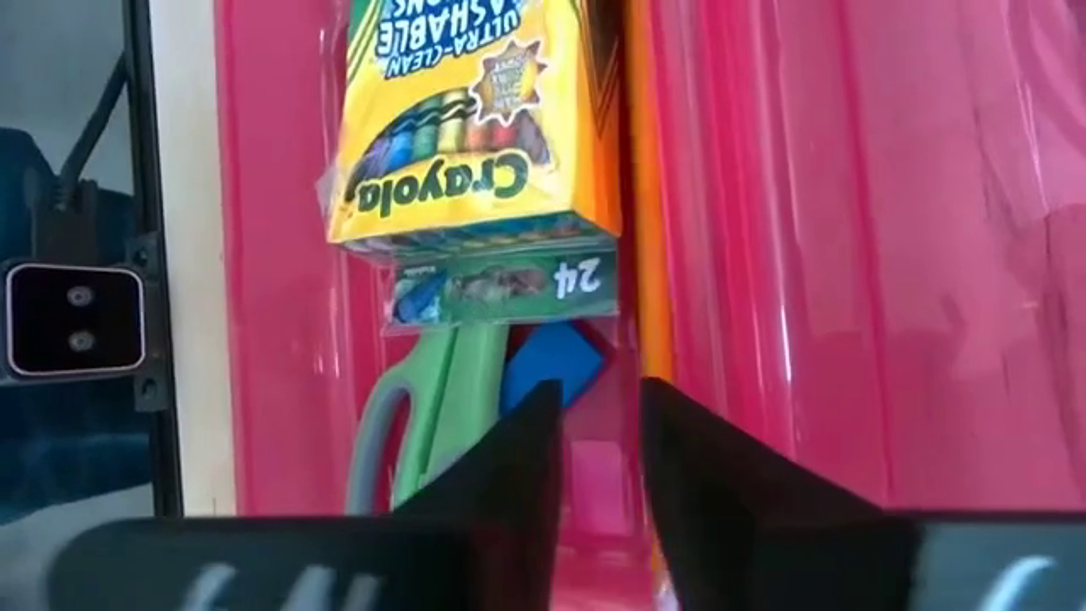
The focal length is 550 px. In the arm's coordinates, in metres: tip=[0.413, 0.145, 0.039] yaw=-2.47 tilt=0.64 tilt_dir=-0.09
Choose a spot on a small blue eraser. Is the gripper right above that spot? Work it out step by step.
Small blue eraser: pixel (555, 364)
Spot straight below the gripper: (660, 386)
Gap right in the image ≈ -0.023 m
Gap up in the image ≈ 0.006 m
Image right, in the arm's axes = (cos(yaw), sin(yaw)) = (cos(-2.47), sin(-2.47)) = (-0.783, -0.622)
Image up, in the arm's axes = (-sin(yaw), cos(yaw)) = (0.622, -0.783)
Move = gap right × image right + gap up × image up = -0.023 × (-0.783, -0.622) + 0.006 × (0.622, -0.783) = (0.022, 0.010) m
New position = tip + move = (0.413, 0.145) + (0.022, 0.010) = (0.435, 0.155) m
Length of the move = √(0.022² + 0.010²) = 0.024 m
Lined up (within 0.02 m)? 0.024 ≥ 0.02, so no
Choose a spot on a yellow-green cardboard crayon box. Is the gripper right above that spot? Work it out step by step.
Yellow-green cardboard crayon box: pixel (472, 126)
Spot straight below the gripper: (660, 386)
Gap right in the image ≈ -0.027 m
Gap up in the image ≈ 0.057 m
Image right, in the arm's axes = (cos(yaw), sin(yaw)) = (cos(-2.47), sin(-2.47)) = (-0.783, -0.622)
Image up, in the arm's axes = (-sin(yaw), cos(yaw)) = (0.622, -0.783)
Move = gap right × image right + gap up × image up = -0.027 × (-0.783, -0.622) + 0.057 × (0.622, -0.783) = (0.057, -0.028) m
New position = tip + move = (0.413, 0.145) + (0.057, -0.028) = (0.470, 0.117) m
Length of the move = √(0.057² + (-0.028)²) = 0.064 m
Lined up (within 0.02 m)? 0.064 ≥ 0.02, so no
